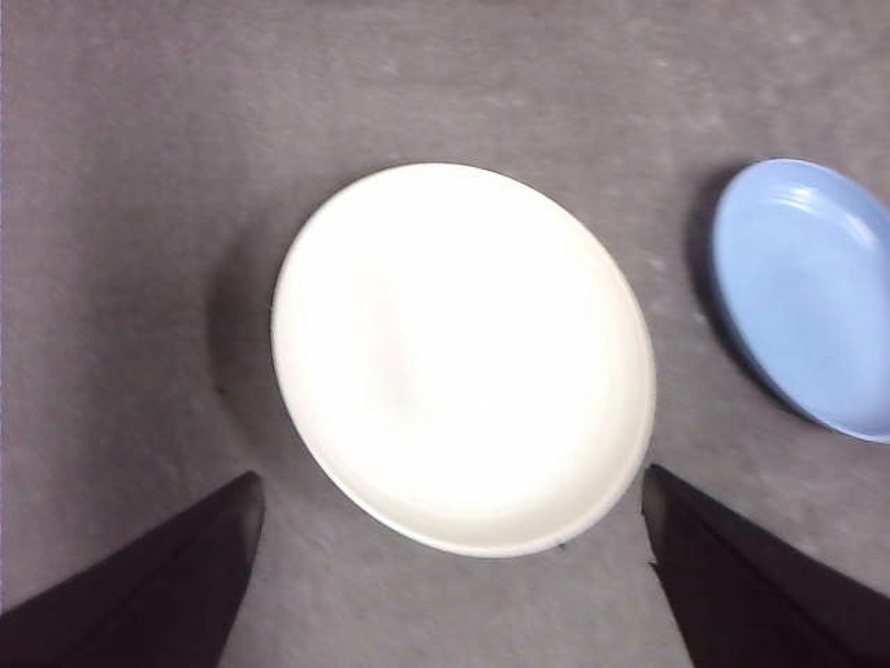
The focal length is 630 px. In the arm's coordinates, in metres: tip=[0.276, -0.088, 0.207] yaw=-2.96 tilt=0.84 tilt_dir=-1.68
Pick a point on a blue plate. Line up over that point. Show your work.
Blue plate: at (808, 294)
Spot straight below the gripper: (331, 568)
Gap right in the picture ≈ 0.319 m
Gap up in the picture ≈ 0.188 m
Picture right, in the arm's axes = (cos(yaw), sin(yaw)) = (cos(-2.96), sin(-2.96)) = (-0.984, -0.181)
Picture up, in the arm's axes = (-sin(yaw), cos(yaw)) = (0.181, -0.984)
Move = gap right × picture right + gap up × picture up = 0.319 × (-0.984, -0.181) + 0.188 × (0.181, -0.984) = (-0.280, -0.243) m
New position = tip + move = (0.276, -0.088) + (-0.280, -0.243) = (-0.004, -0.331) m
Distance to move = √((-0.280)² + (-0.243)²) = 0.371 m
Lined up to begin with (within 0.02 m)? 0.371 ≥ 0.02, so no
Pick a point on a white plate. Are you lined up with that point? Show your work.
White plate: at (462, 355)
Spot straight below the gripper: (331, 568)
Gap right in the picture ≈ 0.062 m
Gap up in the picture ≈ 0.111 m
Picture right, in the arm's axes = (cos(yaw), sin(yaw)) = (cos(-2.96), sin(-2.96)) = (-0.984, -0.181)
Picture up, in the arm's axes = (-sin(yaw), cos(yaw)) = (0.181, -0.984)
Move = gap right × picture right + gap up × picture up = 0.062 × (-0.984, -0.181) + 0.111 × (0.181, -0.984) = (-0.041, -0.120) m
New position = tip + move = (0.276, -0.088) + (-0.041, -0.120) = (0.235, -0.208) m
Distance to move = √((-0.041)² + (-0.120)²) = 0.127 m
Lined up (within 0.02 m)? 0.127 ≥ 0.02, so no
